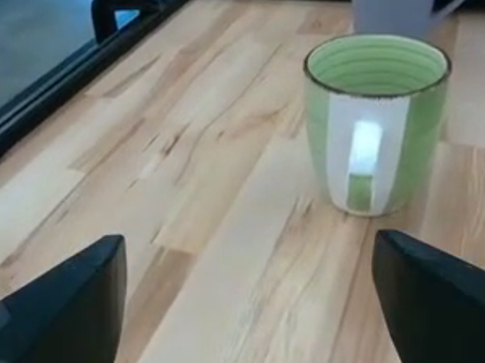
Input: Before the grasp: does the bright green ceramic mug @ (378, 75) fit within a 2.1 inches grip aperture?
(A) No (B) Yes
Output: A
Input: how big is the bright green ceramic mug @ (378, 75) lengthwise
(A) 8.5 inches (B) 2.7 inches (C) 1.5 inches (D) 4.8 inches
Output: D
